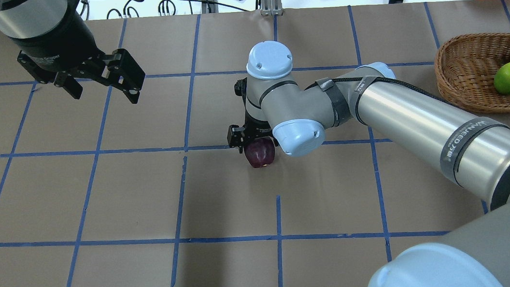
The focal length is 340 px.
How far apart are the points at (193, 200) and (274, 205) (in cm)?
19.9
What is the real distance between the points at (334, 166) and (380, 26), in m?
0.491
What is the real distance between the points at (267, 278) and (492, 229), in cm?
58.9
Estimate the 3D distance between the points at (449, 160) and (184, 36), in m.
0.907
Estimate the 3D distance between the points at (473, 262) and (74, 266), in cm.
84.1
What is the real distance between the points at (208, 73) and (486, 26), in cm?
83.6
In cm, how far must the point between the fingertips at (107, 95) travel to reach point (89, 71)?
9.0
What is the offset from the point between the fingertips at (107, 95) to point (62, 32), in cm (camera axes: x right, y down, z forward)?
2.6, -4.3, -15.5
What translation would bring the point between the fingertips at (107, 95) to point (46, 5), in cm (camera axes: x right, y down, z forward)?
3.1, -5.9, -18.9
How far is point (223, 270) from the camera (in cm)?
76.4
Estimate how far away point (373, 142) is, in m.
0.872
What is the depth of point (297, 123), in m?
0.525
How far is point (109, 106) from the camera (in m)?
0.962
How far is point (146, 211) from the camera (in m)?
0.830
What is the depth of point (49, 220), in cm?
83.3
